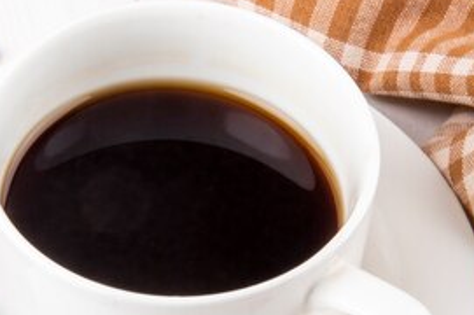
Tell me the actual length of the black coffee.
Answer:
7.5 cm
